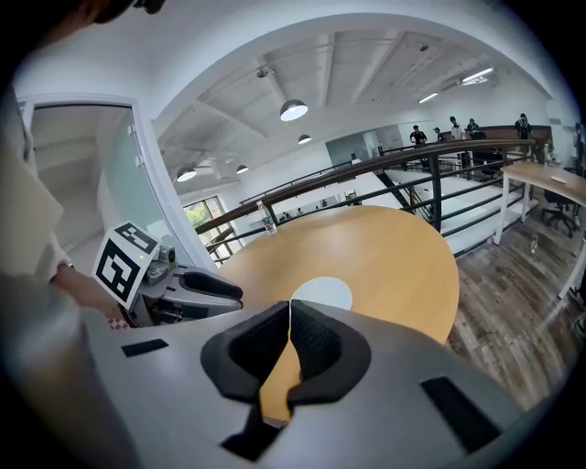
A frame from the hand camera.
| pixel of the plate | (x=323, y=294) |
